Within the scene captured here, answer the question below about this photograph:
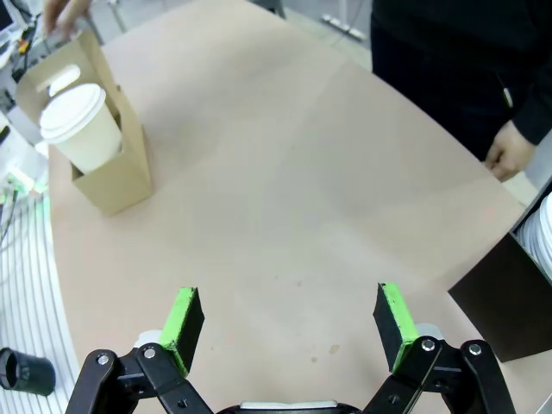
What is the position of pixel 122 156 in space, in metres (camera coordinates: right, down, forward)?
(-0.190, -0.070, 0.353)

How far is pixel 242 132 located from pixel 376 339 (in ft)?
1.108

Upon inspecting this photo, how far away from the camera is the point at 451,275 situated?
1.025ft

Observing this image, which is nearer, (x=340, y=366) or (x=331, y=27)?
(x=340, y=366)

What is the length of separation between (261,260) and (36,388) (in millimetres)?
508

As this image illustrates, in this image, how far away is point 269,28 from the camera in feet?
2.039

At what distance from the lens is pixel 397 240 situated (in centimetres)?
34.4

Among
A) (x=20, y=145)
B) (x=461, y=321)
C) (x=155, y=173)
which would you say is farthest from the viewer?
(x=20, y=145)

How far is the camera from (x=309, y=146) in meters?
0.429

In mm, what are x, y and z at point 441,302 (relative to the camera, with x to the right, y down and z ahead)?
(179, 96, 300)

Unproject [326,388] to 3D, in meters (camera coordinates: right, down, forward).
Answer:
(0.050, 0.173, 0.276)

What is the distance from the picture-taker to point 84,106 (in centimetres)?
28.9

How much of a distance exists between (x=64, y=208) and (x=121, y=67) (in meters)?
0.402

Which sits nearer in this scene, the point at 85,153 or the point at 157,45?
the point at 85,153

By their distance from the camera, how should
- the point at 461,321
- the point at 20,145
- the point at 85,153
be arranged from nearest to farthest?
1. the point at 461,321
2. the point at 85,153
3. the point at 20,145

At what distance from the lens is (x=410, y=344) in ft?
0.307

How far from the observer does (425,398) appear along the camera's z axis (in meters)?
0.253

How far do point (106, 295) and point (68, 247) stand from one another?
119 millimetres

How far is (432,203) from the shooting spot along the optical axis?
0.360m

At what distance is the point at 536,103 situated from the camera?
0.996 feet

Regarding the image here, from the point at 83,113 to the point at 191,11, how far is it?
0.661 m

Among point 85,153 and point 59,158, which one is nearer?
point 85,153

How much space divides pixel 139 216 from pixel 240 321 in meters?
0.209
